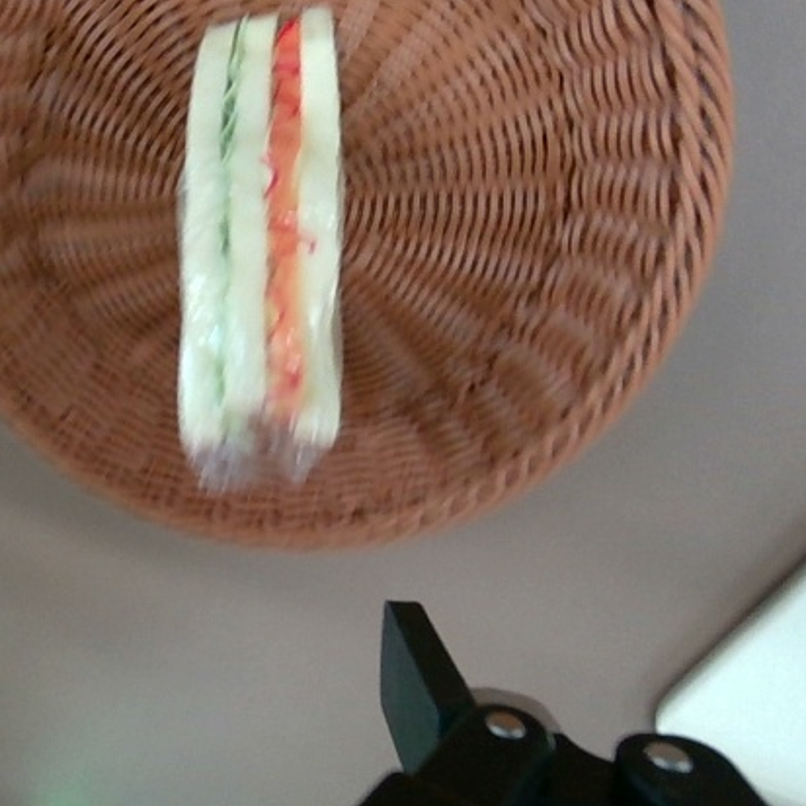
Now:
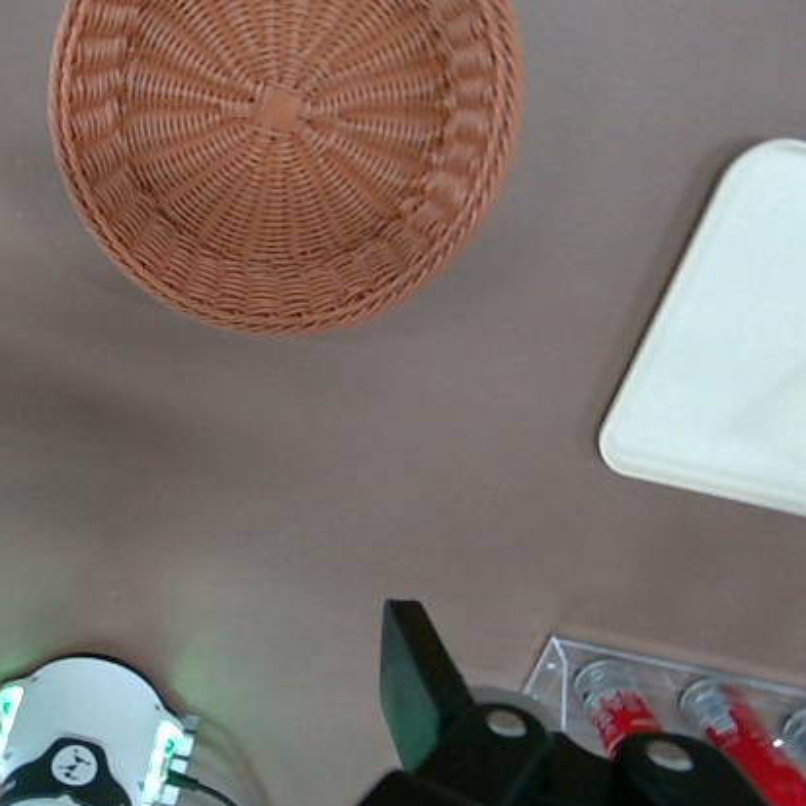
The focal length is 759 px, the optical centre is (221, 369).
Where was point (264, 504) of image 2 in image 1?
[179, 701]
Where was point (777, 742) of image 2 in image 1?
out of view
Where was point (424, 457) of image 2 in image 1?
hidden
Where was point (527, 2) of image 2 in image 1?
[740, 98]
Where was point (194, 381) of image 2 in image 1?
[101, 542]
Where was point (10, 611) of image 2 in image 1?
out of view
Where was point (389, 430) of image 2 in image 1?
[368, 651]
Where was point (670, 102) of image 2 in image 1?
out of view
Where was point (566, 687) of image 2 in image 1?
out of view
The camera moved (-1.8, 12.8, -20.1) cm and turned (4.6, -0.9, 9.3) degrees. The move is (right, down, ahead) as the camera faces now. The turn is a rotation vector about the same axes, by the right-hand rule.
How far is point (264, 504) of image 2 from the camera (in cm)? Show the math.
Same point in image 1: (179, 701)
Lens distortion: small
Without the rotation = (179, 701) rotated by (-4.6, 0.9, -9.3) degrees = (251, 778)
Parallax in y = 778 − 504 = 274 px
Pixels from centre = 778 − 369 = 409 px
Depth = (focal length × move down − pixels from centre × move ahead) / parallax = (759 × 12.8 − 409 × (-20.1)) / 274 = (9715.2 − (-8220.9)) / 274 = 17936.1 / 274 = 65.5 cm
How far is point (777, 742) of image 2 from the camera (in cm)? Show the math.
Same point in image 1: out of view, so can't triangulate
Estimated depth ≈ 66.8 cm
